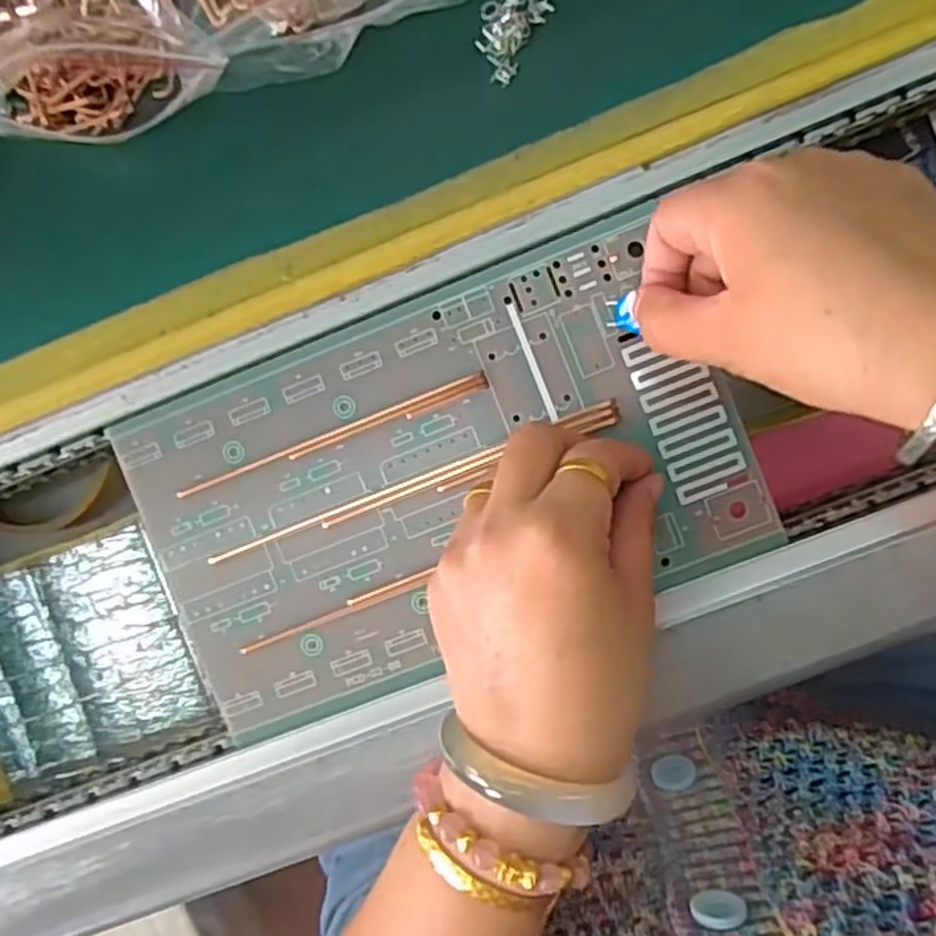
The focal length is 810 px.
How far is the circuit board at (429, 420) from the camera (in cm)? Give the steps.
Endpoints: (169, 599), (724, 377)
True size: about 22.5 cm
Size in pixels = sqrt((724 - 169)^2 + (599 - 377)^2) = 598 px
Depth = focal length * true size / size in pixels = 810 * 22.5 / 598 = 30.5 cm
